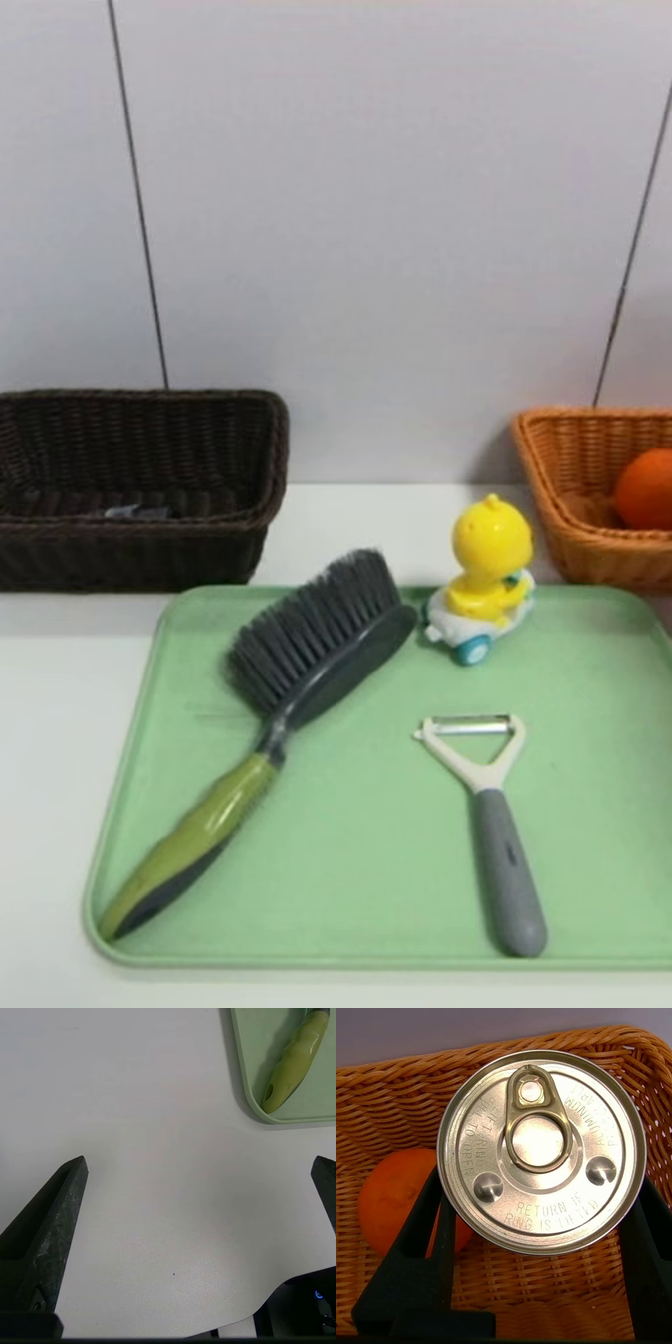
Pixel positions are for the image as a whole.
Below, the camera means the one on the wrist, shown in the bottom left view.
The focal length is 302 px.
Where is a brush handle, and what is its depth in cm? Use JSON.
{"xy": [292, 1064], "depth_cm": 27.4}
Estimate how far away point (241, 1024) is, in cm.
29.4
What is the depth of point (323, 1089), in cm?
31.5
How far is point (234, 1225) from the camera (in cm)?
26.7
